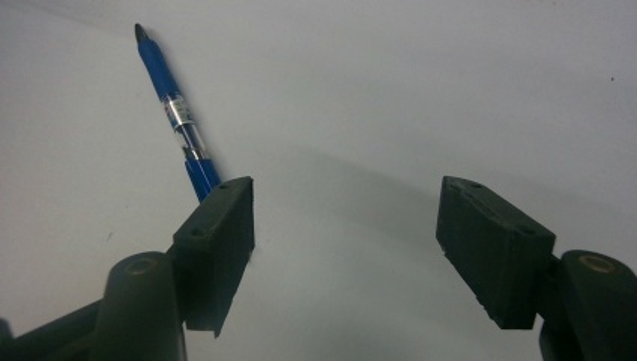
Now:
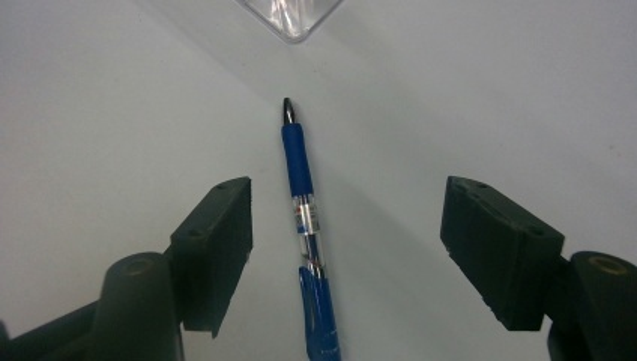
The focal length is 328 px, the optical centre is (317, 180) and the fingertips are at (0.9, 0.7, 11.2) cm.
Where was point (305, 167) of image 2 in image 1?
[166, 74]
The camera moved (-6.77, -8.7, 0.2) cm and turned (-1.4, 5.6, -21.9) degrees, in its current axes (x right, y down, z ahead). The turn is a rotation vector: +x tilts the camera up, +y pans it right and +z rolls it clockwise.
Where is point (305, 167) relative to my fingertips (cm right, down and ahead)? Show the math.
Same point in image 1: (166, 74)
Lens distortion: small
With the camera's turn undone = (166, 74) rotated by (1.4, -5.6, 21.9) degrees = (180, 2)
Shift in y = 2 - 167 = -165 px
Pixels from centre = 2 - 180 = -178 px
Depth = (focal length · move down - pixels from centre · move ahead) / shift = (328 · (-8.7) - (-178) · 0.2) / (-165) = (-2853.6 - (-35.6)) / (-165) = -2818 / (-165) = 17.1 cm
Right of the camera = (x - centre x) · depth / focal length = (305 - 317) · 17.1 / 328 = -0.6 cm
Down from the camera = (y - centre y) · depth / focal length = (167 - 180) · 17.1 / 328 = -0.7 cm
From the fingertips = (right, down, depth) - fingertips = (-0.6, -0.7, 17.1) - (0.9, 0.7, 11.2) = (-1.5, -1.4, 5.9) cm
Would closing now pinch that exact spot? no
